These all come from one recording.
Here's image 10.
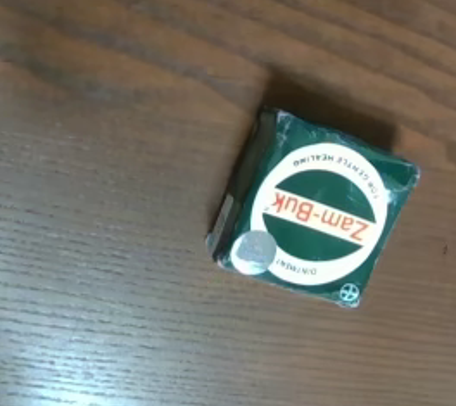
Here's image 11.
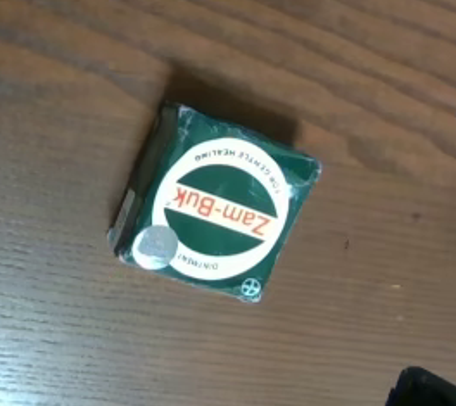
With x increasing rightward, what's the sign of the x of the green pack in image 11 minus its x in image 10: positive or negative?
negative
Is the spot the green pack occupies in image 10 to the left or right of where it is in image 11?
right
